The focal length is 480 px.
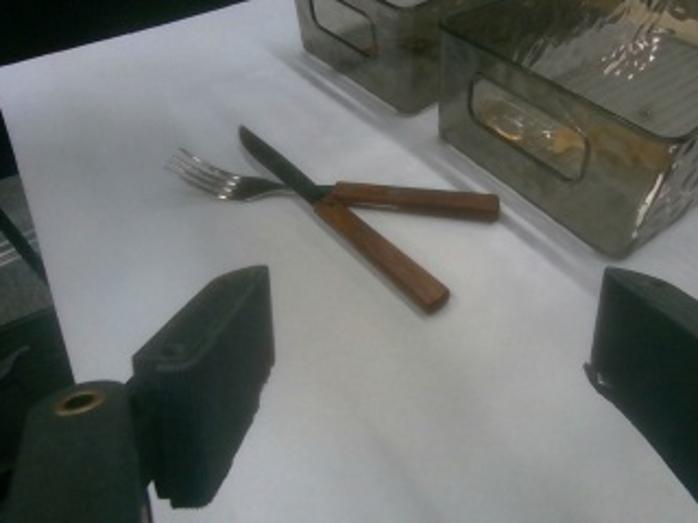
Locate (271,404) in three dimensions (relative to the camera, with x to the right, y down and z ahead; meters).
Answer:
(-0.033, 0.062, 0.210)

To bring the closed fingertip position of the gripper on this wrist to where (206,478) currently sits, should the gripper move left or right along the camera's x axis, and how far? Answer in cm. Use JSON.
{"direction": "left", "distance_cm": 3.9}

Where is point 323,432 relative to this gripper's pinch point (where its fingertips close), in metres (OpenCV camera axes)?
(-0.029, 0.065, 0.087)

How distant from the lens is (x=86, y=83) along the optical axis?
1.392 feet

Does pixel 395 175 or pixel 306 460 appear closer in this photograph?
pixel 306 460

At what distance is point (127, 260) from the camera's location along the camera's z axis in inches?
10.99

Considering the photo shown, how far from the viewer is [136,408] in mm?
67

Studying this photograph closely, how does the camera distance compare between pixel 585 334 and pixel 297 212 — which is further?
pixel 297 212

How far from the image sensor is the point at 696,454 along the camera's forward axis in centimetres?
6.9

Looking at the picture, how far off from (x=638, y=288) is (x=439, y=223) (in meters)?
0.19

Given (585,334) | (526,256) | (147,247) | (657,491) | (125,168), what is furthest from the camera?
(125,168)

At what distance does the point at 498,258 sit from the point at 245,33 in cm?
35.1

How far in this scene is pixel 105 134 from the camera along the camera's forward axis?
0.37m

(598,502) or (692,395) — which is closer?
(692,395)

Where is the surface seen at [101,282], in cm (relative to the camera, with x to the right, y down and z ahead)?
(-13.4, 1.1, 27.1)

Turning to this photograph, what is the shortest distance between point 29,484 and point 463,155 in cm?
29.3

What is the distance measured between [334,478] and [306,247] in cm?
12.6

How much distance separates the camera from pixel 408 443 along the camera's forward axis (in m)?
0.19

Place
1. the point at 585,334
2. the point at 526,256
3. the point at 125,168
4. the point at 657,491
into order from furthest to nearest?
1. the point at 125,168
2. the point at 526,256
3. the point at 585,334
4. the point at 657,491

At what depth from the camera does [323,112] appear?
359 millimetres

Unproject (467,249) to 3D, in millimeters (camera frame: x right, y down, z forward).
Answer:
(65, -7, 255)

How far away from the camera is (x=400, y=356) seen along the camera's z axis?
21.8 cm

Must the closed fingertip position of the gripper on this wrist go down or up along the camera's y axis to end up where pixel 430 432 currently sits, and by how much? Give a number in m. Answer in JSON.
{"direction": "down", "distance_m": 0.064}

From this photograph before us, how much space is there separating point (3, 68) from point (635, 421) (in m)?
0.56

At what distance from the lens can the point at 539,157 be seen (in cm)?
24.5

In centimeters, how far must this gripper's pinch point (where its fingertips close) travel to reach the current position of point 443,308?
12.5

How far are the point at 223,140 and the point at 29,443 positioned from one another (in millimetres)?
314
